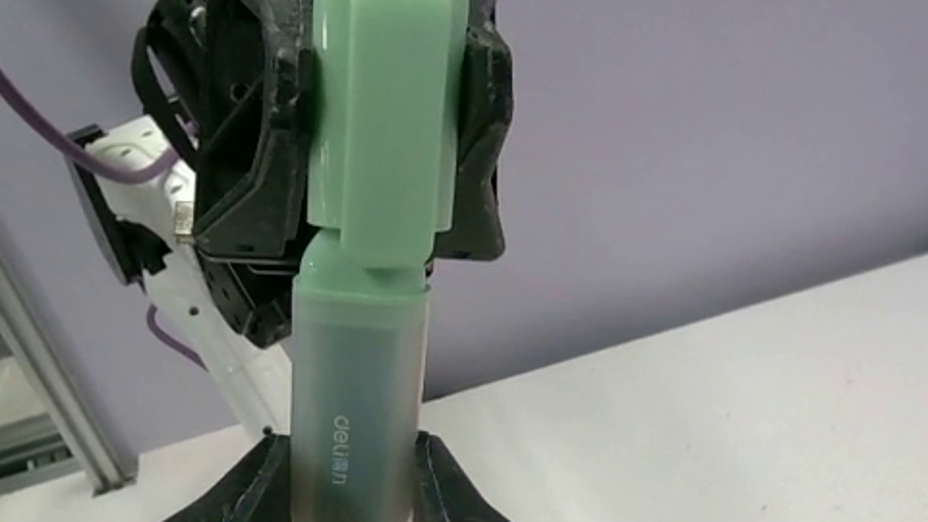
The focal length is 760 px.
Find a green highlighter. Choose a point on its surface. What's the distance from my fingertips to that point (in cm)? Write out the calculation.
Where the fingertips would meet: pixel (350, 453), depth ≈ 14.9 cm
Green highlighter: pixel (387, 14), depth ≈ 11.7 cm
Ahead = object depth - fingertip depth = 11.7 - 14.9 = -3.2 cm
Right of the fingertips ≈ 0.7 cm
Down from the fingertips ≈ -7.2 cm
Distance = √(ahead² + right² + down²) = √((-3.2)² + 0.7² + (-7.2)²) = 7.9 cm
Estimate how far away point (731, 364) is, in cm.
75.4
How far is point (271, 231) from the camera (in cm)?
16.4
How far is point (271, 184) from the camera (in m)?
0.143
